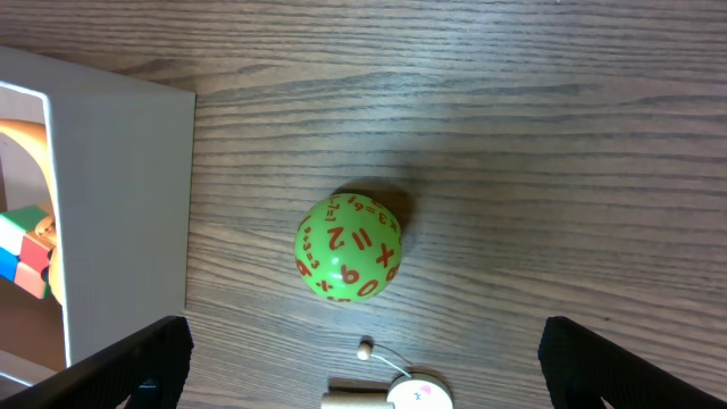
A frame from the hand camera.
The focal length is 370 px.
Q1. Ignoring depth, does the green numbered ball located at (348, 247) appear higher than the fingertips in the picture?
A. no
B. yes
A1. B.

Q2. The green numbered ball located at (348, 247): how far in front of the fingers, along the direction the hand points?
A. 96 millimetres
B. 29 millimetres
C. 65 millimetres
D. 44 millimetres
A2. A.

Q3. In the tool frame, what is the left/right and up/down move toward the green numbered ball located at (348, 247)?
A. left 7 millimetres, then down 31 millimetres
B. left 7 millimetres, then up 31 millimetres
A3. A.

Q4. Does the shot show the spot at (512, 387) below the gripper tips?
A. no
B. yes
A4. B.

